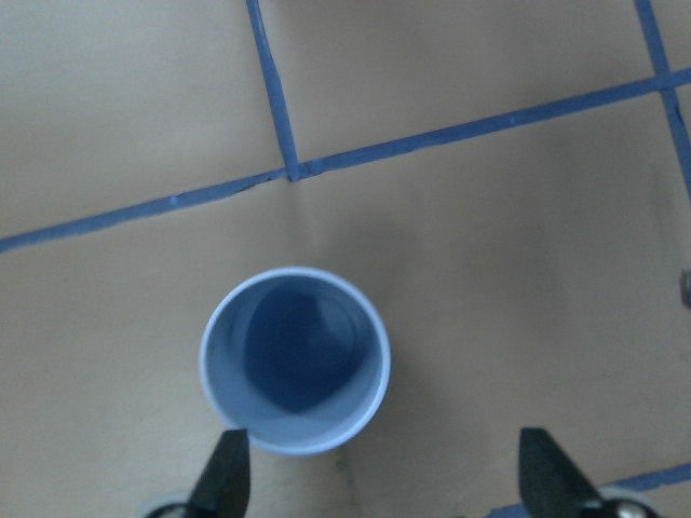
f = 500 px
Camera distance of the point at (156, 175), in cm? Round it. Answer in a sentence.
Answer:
The depth is 32 cm.
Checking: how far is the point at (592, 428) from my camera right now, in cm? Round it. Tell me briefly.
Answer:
Depth: 30 cm.
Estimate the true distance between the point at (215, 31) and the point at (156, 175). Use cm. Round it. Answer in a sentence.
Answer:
They're about 10 cm apart.
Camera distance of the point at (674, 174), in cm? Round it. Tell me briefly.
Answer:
Maybe 31 cm.
